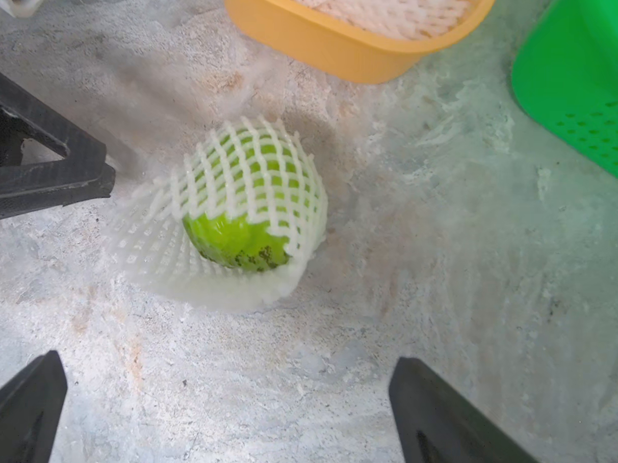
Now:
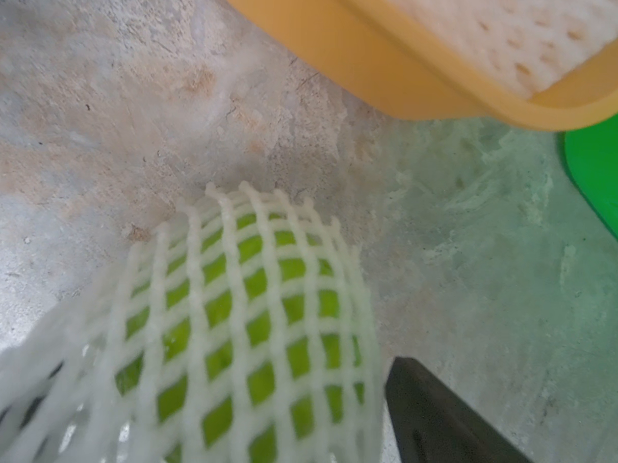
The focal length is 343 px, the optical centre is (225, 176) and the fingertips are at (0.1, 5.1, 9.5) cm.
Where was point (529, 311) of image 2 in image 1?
[513, 222]
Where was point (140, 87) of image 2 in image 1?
[201, 88]
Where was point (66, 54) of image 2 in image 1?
[163, 75]
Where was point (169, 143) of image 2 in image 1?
[218, 116]
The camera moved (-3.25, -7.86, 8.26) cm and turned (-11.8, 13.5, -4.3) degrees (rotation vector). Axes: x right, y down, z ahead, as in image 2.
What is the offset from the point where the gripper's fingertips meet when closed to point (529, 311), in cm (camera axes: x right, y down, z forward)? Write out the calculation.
Match in image 1: (513, 222)
Lens distortion: small
Without the rotation = (513, 222) rotated by (11.8, -13.5, 4.3) degrees = (393, 165)
Disparity in y = 165 - 311 = -146 px
Pixels from centre = 165 - 176 = -11 px
Depth = (focal length · move down - pixels from centre · move ahead) / disparity = (343 · (-7.86) - (-11) · 8.26) / (-146) = (-2695.98 - (-90.86)) / (-146) = -2605.12 / (-146) = 17.8 cm
Right of the camera ≈ 15.9 cm
Down from the camera ≈ 6.6 cm
Offset = (right, down, depth) - fingertips = (15.9, 6.6, 17.8) - (0.1, 5.1, 9.5) = (15.8, 1.5, 8.3) cm
Between the fingers? no
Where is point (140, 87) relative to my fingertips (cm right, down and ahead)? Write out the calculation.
Match in image 1: (201, 88)
Lens distortion: small
Without the rotation = (201, 88) rotated by (11.8, -13.5, 4.3) degrees = (122, -4)
Disparity in y = -4 - 87 = -91 px
Pixels from centre = -4 - 176 = -180 px
Depth = (focal length · move down - pixels from centre · move ahead) / disparity = (343 · (-7.86) - (-180) · 8.26) / (-91) = (-2695.98 - (-1486.8)) / (-91) = -1209.18 / (-91) = 13.3 cm
Right of the camera ≈ -3.3 cm
Down from the camera ≈ -3.2 cm
Offset = (right, down, depth) - fingertips = (-3.3, -3.2, 13.3) - (0.1, 5.1, 9.5) = (-3.4, -8.3, 3.8) cm
Between the fingers? no
